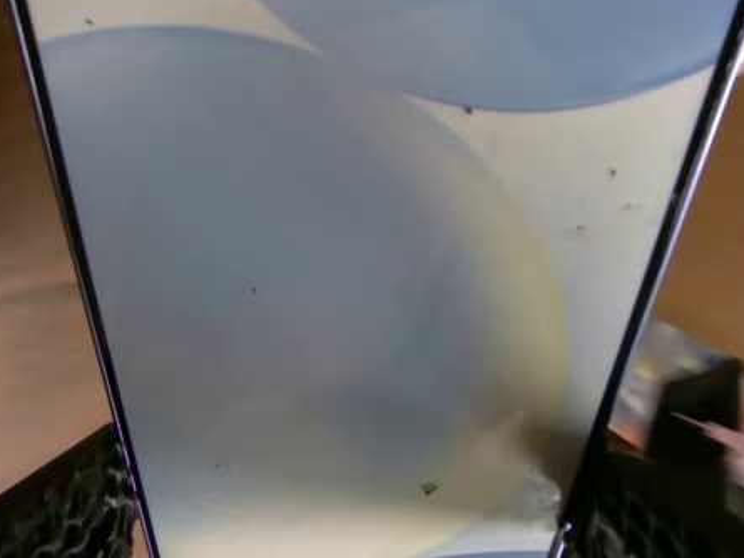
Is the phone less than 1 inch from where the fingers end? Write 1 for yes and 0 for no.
0
